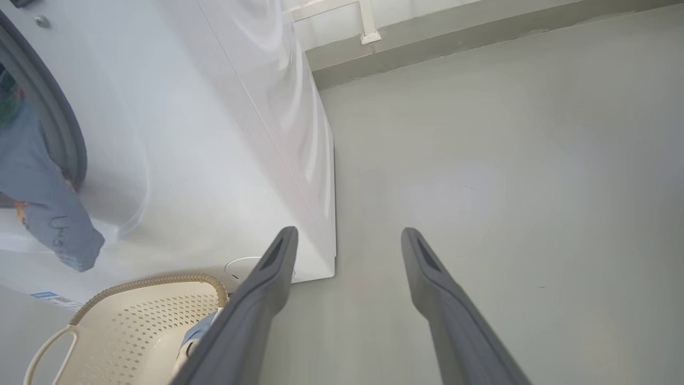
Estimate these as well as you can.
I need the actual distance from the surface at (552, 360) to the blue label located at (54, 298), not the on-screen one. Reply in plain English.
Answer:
Approximately 87.5 centimeters.
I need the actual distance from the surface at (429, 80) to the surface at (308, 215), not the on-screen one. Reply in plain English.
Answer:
Approximately 72.7 centimeters.
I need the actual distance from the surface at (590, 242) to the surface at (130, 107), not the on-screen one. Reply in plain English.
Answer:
Approximately 63.3 centimeters.
